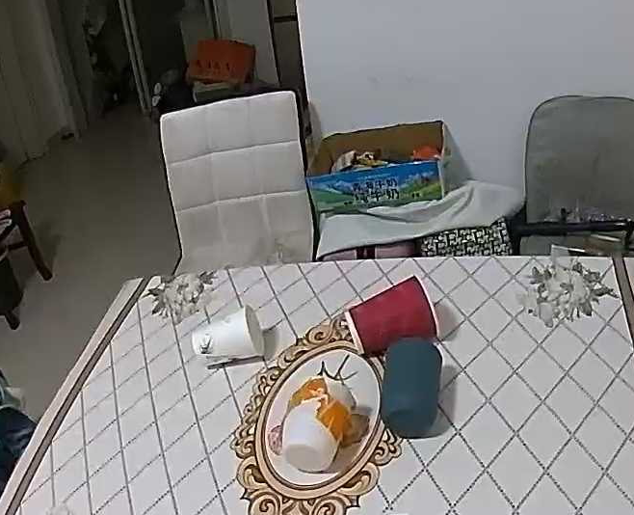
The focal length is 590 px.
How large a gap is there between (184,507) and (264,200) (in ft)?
3.66

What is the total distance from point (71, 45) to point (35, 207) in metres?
2.06

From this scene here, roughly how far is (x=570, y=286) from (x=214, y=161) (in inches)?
42.88

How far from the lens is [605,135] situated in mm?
1430

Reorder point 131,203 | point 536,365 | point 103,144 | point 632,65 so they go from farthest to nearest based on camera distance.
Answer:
point 103,144
point 131,203
point 632,65
point 536,365

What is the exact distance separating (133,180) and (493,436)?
3411 millimetres

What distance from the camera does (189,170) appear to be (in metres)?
1.66

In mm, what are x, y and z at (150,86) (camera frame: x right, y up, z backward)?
(-1406, 1441, -4646)

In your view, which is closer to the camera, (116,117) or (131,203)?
(131,203)

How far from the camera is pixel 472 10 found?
4.646 feet

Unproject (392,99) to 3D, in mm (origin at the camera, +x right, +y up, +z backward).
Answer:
(188, 440, -1604)

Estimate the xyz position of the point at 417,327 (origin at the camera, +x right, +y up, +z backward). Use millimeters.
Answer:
(130, -90, -756)

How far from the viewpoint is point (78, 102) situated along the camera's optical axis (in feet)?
16.62

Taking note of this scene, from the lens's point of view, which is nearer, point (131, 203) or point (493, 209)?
point (493, 209)

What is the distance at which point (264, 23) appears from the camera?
420.7cm

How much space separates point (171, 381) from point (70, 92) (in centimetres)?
486.8

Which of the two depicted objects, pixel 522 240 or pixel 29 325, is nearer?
pixel 522 240

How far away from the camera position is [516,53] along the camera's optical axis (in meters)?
1.44

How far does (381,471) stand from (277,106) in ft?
3.76

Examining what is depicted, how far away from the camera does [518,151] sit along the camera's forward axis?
5.157 feet

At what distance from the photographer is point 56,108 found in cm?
485.4

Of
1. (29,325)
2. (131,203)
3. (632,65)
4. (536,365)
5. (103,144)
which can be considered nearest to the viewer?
(536,365)

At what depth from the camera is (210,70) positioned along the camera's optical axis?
4.28 metres
